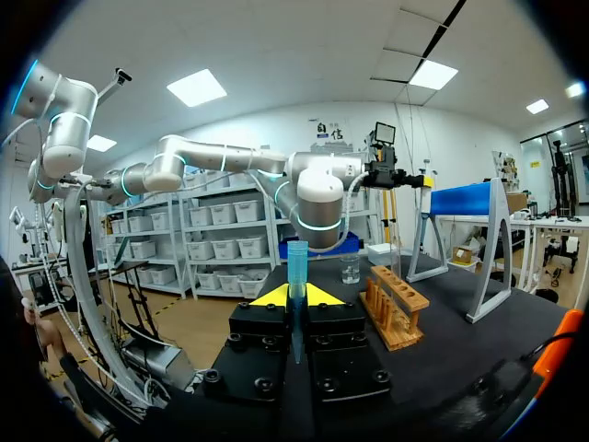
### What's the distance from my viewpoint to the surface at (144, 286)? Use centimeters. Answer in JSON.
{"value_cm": 225}

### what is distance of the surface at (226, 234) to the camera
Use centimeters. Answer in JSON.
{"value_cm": 261}

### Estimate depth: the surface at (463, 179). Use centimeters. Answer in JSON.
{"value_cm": 242}

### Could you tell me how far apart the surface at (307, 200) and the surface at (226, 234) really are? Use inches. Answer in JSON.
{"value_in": 97}

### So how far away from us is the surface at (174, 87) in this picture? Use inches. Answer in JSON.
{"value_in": 62}

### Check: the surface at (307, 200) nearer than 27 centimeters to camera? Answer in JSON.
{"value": false}

